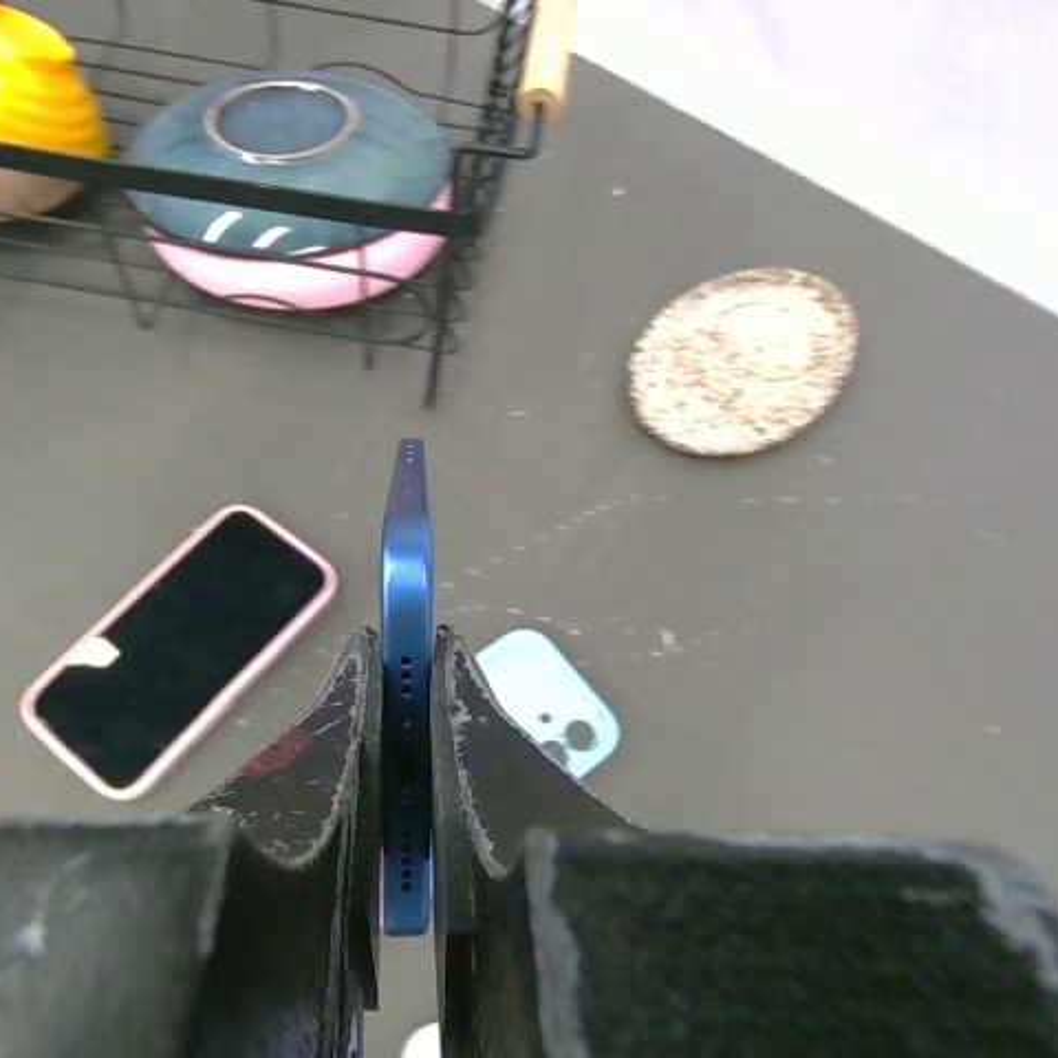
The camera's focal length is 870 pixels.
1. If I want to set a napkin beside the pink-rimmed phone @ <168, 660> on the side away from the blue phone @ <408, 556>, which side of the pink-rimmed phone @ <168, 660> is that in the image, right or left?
left
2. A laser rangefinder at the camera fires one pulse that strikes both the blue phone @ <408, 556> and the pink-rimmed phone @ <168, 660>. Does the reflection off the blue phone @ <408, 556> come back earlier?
yes
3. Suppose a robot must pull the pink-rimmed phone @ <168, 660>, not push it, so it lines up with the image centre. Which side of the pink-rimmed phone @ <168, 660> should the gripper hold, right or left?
right
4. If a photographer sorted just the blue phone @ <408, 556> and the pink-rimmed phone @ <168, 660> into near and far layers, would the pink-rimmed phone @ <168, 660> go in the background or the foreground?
the background
